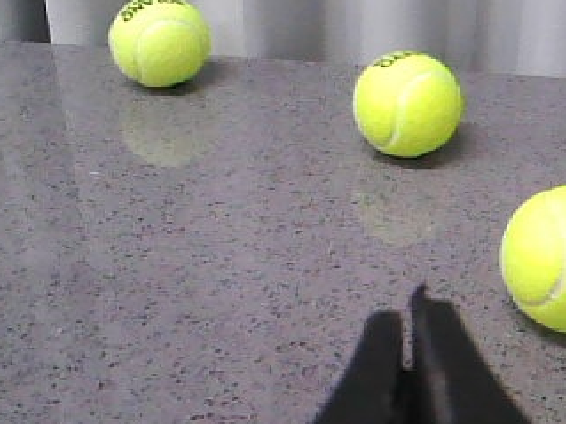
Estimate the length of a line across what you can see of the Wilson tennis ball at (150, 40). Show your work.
True size ~ 6.9 cm
Edge pixels: (109, 40), (210, 40)
Size in pixels = 210 - 109 = 101 px
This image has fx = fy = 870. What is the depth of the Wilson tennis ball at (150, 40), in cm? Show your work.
Depth = focal length * true size / size in pixels = 870 * 6.9 / 101 = 59.4 cm
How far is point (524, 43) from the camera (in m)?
0.704
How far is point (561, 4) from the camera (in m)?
0.677
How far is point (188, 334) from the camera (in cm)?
39.5
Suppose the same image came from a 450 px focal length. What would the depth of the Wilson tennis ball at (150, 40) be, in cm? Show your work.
Depth = focal length * true size / size in pixels = 450 * 6.9 / 101 = 30.7 cm
